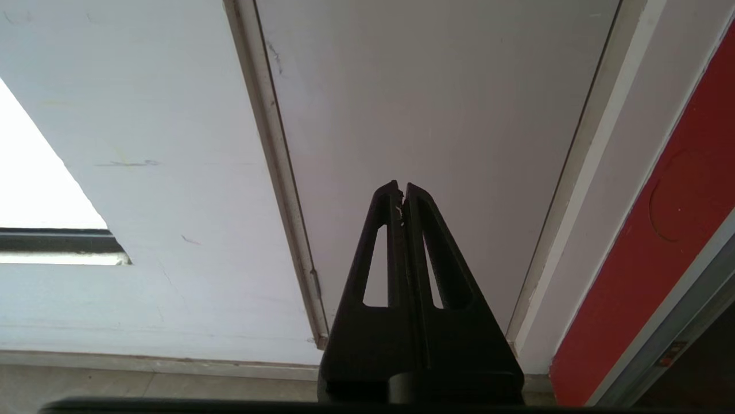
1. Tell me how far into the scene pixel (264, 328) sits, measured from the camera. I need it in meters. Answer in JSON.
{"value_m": 1.043}
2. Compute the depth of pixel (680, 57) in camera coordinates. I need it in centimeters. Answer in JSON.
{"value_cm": 50.7}
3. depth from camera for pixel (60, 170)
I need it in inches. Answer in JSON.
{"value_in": 32.6}
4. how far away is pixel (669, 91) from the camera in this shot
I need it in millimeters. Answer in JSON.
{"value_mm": 537}
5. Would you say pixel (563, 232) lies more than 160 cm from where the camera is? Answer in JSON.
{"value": false}
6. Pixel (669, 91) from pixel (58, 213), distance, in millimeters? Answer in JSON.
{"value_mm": 1274}
